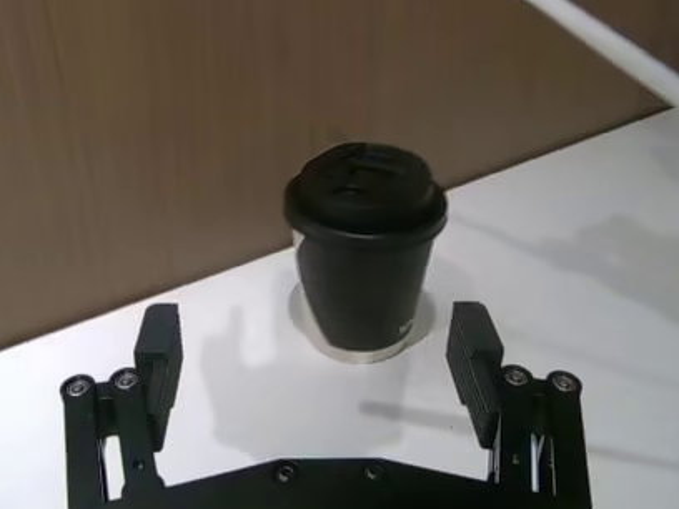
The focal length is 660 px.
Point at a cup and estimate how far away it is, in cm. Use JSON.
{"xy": [365, 247], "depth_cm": 33.1}
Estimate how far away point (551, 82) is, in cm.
57.3
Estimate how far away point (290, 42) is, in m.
0.414
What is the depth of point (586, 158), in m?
0.564
